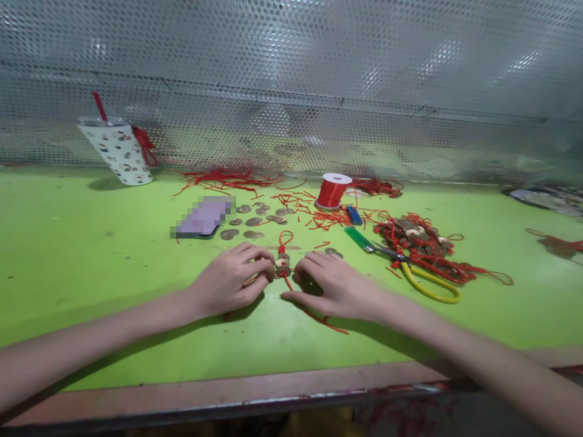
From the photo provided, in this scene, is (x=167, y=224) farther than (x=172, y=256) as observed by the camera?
Yes

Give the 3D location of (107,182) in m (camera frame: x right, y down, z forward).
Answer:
(-0.467, -0.122, 0.476)

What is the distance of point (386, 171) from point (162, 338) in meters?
0.870

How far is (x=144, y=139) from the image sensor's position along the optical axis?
441mm

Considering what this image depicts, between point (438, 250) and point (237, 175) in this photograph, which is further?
point (237, 175)

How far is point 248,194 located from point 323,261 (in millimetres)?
326

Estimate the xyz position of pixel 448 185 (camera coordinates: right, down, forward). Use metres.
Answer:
(0.590, -0.163, 0.731)

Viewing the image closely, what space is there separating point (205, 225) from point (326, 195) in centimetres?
28.4

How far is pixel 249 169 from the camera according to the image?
1.977 feet

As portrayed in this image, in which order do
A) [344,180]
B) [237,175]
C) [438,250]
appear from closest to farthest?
[438,250] → [344,180] → [237,175]

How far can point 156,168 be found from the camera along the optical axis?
0.554 meters

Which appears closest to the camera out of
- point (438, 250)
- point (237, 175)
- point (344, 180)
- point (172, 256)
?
point (172, 256)

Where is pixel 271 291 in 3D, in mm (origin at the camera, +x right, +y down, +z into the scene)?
(-28, 139, 273)

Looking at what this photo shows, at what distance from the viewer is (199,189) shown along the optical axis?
19.65 inches

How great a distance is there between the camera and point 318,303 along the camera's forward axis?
0.239 m

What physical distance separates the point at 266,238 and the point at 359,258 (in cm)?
17.7

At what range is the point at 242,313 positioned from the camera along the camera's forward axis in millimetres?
241

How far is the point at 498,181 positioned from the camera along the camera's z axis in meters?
0.799

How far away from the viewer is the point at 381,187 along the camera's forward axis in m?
0.615

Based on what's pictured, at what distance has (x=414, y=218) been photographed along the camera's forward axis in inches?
17.96

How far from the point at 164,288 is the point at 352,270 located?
26.1cm

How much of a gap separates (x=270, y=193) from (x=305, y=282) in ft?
1.098
